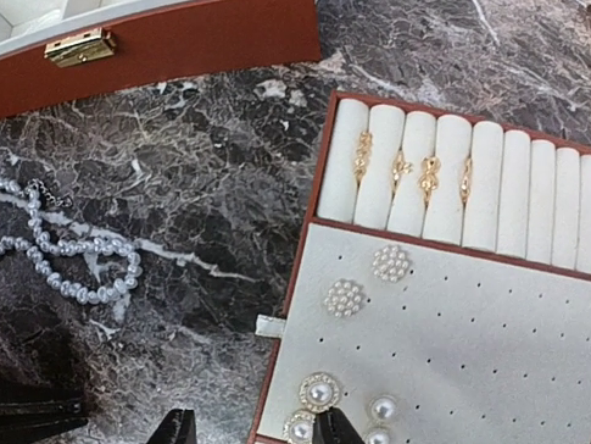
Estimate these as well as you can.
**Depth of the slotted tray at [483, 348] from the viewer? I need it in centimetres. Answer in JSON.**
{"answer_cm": 15.0}

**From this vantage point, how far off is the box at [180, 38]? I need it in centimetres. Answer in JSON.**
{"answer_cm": 18.3}

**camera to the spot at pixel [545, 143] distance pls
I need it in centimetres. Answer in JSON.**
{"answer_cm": 16.8}

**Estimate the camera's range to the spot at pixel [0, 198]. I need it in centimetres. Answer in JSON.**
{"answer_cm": 21.5}

